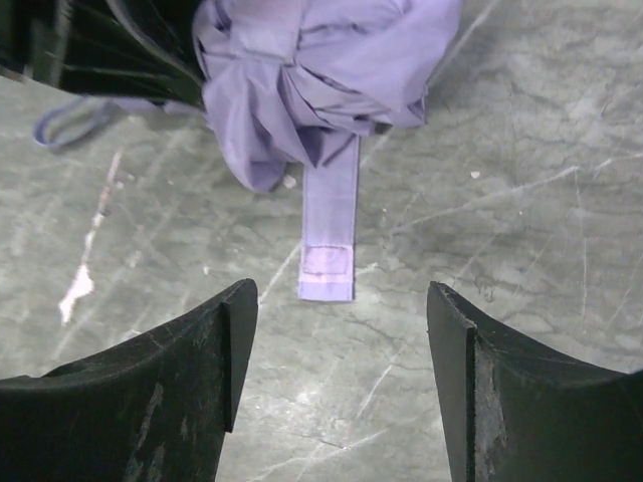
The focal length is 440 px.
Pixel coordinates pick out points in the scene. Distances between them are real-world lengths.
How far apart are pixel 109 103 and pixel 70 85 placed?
87 mm

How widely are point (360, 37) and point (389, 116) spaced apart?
0.042 meters

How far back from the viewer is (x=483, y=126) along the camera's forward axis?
211mm

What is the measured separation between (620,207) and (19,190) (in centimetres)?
35.6

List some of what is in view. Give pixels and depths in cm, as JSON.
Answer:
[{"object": "loose strap", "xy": [329, 229], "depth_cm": 23.1}]

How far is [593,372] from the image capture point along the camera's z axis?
0.069 meters

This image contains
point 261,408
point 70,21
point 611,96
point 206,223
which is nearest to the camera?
point 70,21

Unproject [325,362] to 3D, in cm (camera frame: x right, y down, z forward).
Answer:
(0.2, 6.2, 22.3)

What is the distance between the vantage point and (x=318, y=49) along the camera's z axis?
17.8 cm

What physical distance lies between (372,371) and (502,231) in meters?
0.093

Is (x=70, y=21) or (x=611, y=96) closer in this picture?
(x=70, y=21)

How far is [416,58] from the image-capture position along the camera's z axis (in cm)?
16.7

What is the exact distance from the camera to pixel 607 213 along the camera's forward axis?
7.40 inches

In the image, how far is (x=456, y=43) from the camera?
22.0cm

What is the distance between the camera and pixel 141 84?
0.216 metres

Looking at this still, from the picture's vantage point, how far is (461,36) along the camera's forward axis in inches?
8.64

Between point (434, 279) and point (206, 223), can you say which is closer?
point (434, 279)

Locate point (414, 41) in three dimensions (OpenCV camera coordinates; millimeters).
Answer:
(36, -78, 167)
